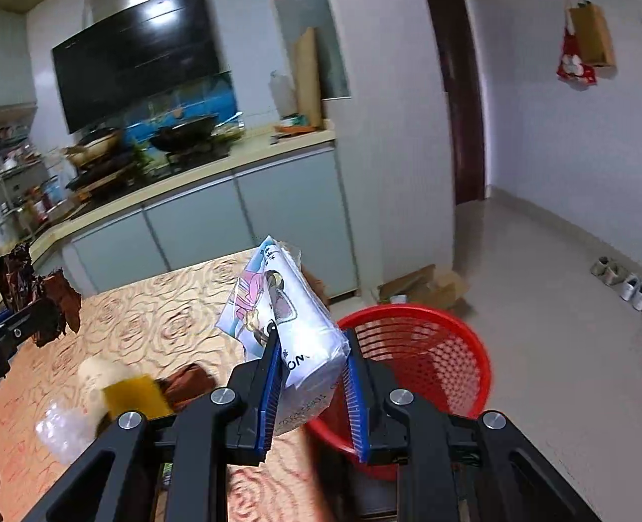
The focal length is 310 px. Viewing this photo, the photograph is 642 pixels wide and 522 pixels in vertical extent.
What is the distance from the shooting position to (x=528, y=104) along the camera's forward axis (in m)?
1.445

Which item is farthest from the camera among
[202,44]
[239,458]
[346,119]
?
[202,44]

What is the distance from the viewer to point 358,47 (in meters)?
0.701

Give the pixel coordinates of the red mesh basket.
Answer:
[420, 355]

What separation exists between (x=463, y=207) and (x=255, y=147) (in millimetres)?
1623

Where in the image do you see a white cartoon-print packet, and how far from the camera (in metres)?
(286,316), 0.118 metres

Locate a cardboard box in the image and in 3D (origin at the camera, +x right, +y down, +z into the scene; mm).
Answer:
[420, 281], at (379, 78, 1121)

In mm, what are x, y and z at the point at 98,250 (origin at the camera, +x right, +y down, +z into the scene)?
(-874, -46, 978)

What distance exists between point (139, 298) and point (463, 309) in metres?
1.228

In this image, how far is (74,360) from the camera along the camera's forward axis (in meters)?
0.381

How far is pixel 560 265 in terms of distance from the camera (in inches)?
51.25

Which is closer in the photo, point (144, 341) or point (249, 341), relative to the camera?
point (249, 341)

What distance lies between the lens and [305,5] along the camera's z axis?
83.7 centimetres

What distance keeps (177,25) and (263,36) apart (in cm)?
45.2

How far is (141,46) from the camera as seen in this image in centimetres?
99.4

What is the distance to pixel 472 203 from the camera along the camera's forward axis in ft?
6.872

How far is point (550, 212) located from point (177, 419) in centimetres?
222.1

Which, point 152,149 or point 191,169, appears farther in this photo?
point 152,149

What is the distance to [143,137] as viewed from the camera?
1308mm

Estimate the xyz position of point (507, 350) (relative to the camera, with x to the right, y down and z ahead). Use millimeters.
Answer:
(729, 345, 1000)
